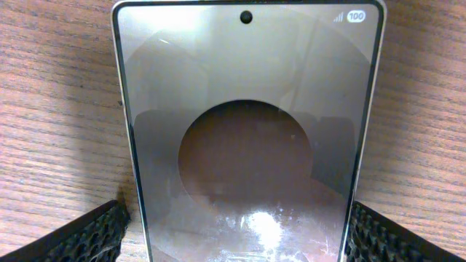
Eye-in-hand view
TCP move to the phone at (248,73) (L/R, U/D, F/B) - 0.5 centimetres right, then 5.5 centimetres up, then 0.7 centimetres forward
